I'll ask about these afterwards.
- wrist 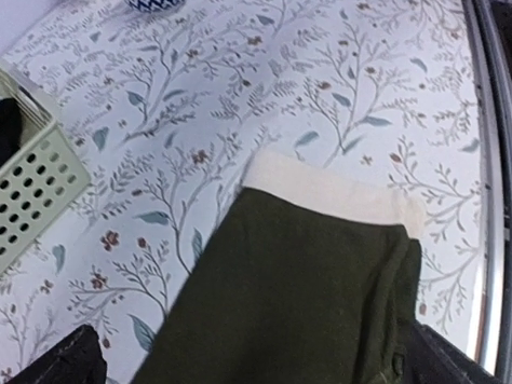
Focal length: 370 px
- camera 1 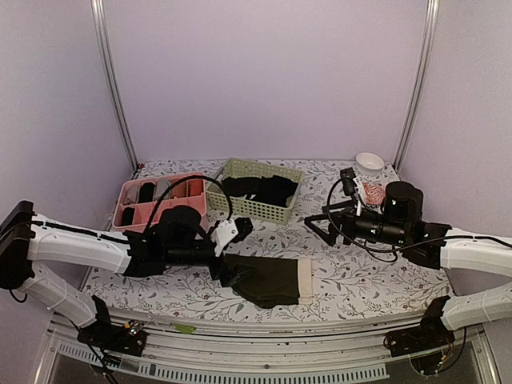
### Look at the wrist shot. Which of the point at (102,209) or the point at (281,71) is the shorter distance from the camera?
the point at (102,209)

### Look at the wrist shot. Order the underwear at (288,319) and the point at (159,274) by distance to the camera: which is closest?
the underwear at (288,319)

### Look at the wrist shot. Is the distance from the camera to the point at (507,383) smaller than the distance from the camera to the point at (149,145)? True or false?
true

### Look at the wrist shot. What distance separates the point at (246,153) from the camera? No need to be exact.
31 cm

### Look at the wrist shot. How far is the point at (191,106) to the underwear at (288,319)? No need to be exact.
23 cm

